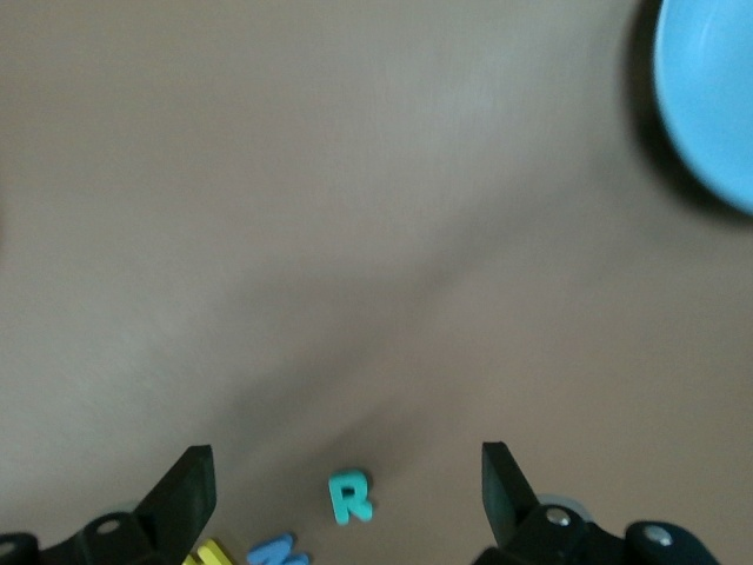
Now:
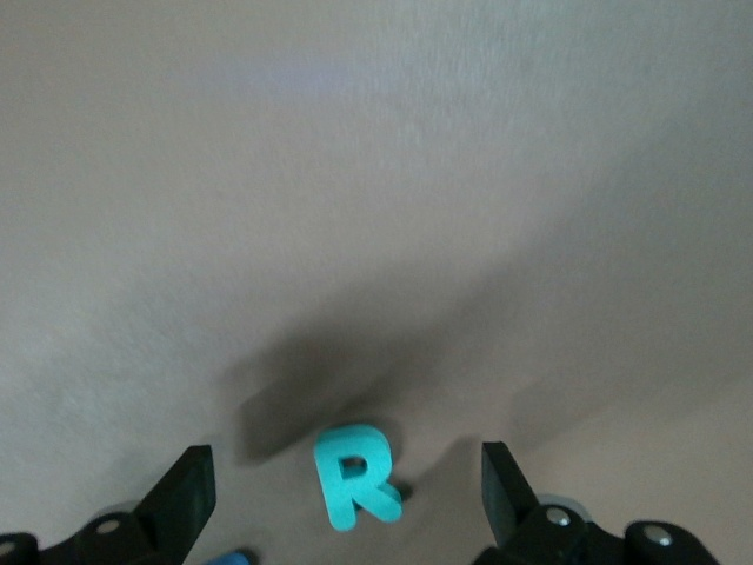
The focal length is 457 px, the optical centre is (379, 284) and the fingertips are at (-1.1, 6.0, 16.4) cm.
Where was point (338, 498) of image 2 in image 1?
[340, 507]
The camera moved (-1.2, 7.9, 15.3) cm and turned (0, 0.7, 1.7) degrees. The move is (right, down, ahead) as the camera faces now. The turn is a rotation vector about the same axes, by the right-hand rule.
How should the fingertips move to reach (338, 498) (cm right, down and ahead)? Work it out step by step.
In image 1: (340, 507)
Lens distortion: small, but the point shifts too little to triangulate reliably
Depth ≈ 16.0 cm
Right of the camera = (x - centre x) × depth / focal length = (338 - 379) × 16.0 / 457 = -1.4 cm
Down from the camera = (y - centre y) × depth / focal length = (498 - 284) × 16.0 / 457 = 7.5 cm
From the fingertips = (right, down, depth) - fingertips = (-1.4, 7.5, 16.0) - (-1.1, 6.0, 16.4) = (-0.3, 1.5, -0.4) cm
Would closing now pinch that exact spot? maybe
